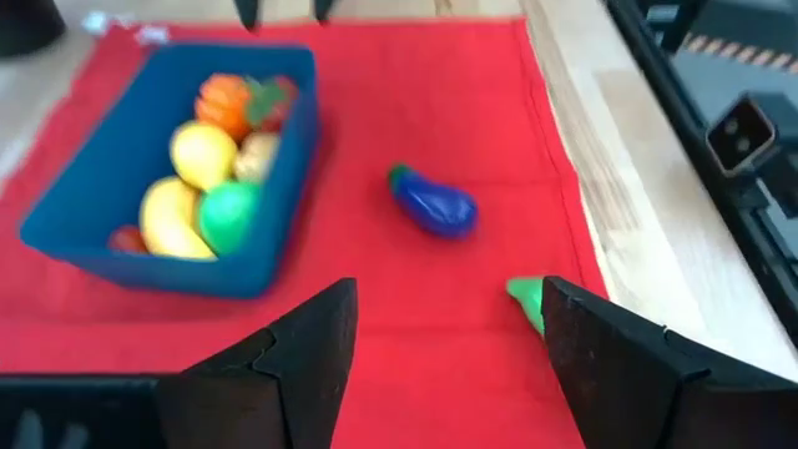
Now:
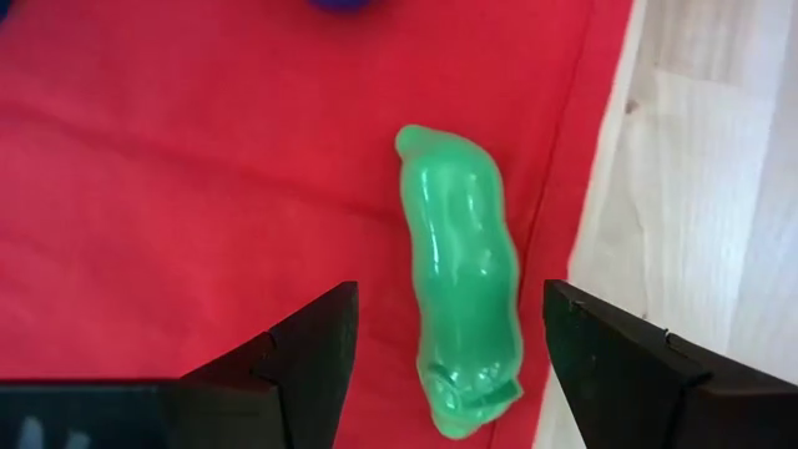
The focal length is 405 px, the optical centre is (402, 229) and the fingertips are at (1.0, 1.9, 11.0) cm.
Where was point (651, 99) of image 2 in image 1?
[612, 243]
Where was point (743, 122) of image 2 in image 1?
[656, 244]
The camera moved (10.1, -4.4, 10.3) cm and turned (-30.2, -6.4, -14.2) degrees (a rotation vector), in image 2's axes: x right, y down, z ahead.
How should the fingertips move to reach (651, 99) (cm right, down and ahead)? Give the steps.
Same point in image 1: (612, 243)
Lens distortion: small
Corrected for the turn = (612, 243) rotated by (30.2, 6.4, 14.2) degrees = (715, 78)
Shift in x = 715 - 651 = 64 px
Pixels from centre = 715 - 402 = 313 px
Depth = (focal length * move right - pixels from centre * move ahead) / shift = (405 * 10.1 - 313 * 10.3) / 64 = (4090.5 - 3223.9) / 64 = 866.6 / 64 = 13.5 cm
Right of the camera = (x - centre x) * depth / focal length = (651 - 402) * 13.5 / 405 = 8.3 cm
Down from the camera = (y - centre y) * depth / focal length = (99 - 229) * 13.5 / 405 = -4.3 cm
From the fingertips = (right, down, depth) - fingertips = (8.3, -4.3, 13.5) - (1.0, 1.9, 11.0) = (7.3, -6.2, 2.5) cm
Between the fingers? no
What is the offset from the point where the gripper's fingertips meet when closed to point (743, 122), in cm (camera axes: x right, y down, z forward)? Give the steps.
Same point in image 1: (656, 244)
Lens distortion: small, but the parallax is too slight for a reliable depth
Depth by eye ~ 13.0 cm
Right of the camera ~ 11.1 cm
Down from the camera ~ -3.5 cm
From the fingertips = (right, down, depth) - fingertips = (11.1, -3.5, 13.0) - (1.0, 1.9, 11.0) = (10.1, -5.4, 2.0) cm
Between the fingers? no
